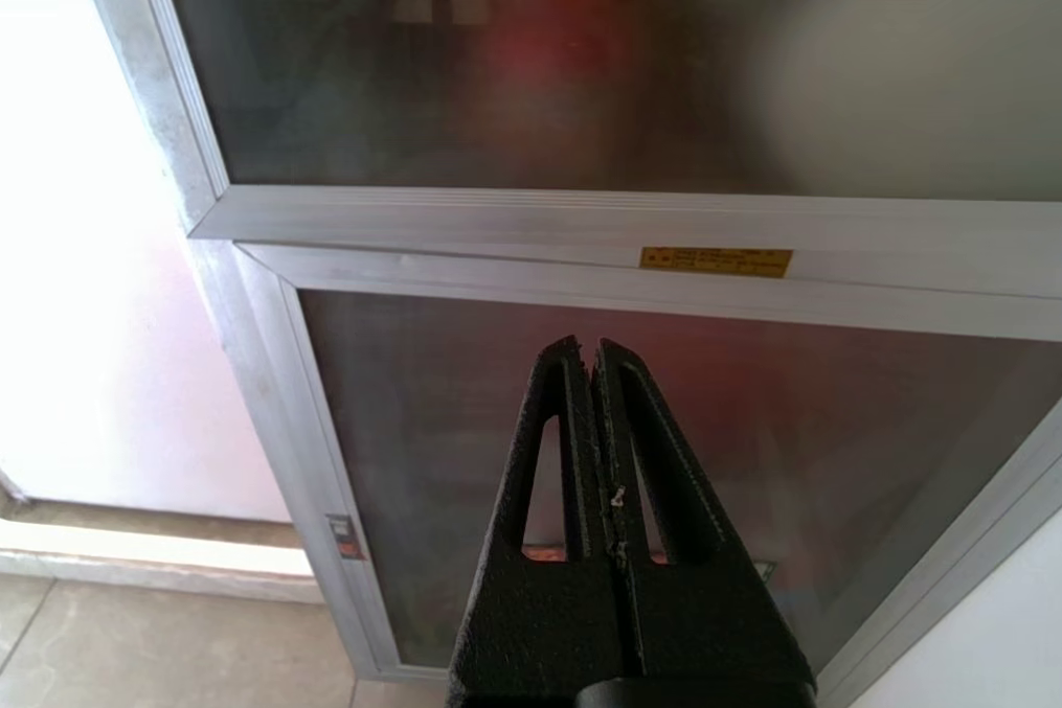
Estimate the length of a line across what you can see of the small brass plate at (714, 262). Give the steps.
Physical size ~ 8.9 cm
Endpoints: (639, 260), (789, 264)
Size in pixels = sqrt((789 - 639)**2 + (264 - 260)**2) = 150 px
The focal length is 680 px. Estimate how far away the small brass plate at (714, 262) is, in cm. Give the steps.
Depth = focal length * physical size / size in pixels = 680 * 8.9 / 150 = 40.3 cm
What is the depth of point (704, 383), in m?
0.491
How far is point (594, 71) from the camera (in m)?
0.343
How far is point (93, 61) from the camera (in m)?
0.577
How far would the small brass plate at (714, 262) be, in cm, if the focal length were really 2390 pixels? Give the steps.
Depth = focal length * physical size / size in pixels = 2390 * 8.9 / 150 = 141.8 cm
